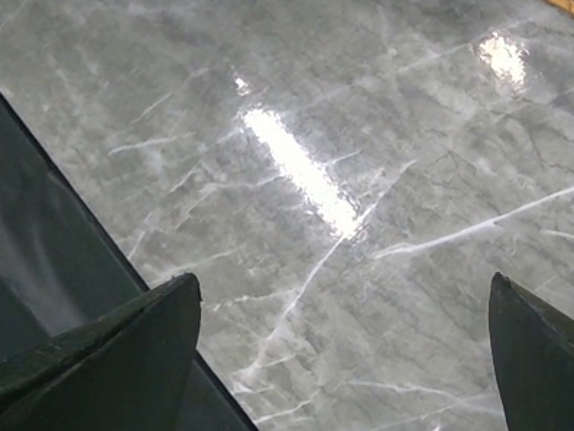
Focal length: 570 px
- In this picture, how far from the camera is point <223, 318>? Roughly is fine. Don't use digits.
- twenty-nine centimetres
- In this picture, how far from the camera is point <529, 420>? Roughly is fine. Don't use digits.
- eleven centimetres
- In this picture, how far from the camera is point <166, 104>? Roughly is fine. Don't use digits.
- thirty centimetres
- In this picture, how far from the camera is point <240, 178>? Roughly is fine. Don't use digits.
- twenty-nine centimetres
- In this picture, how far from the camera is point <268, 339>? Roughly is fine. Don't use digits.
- twenty-nine centimetres
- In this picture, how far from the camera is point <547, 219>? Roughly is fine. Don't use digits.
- twenty-three centimetres
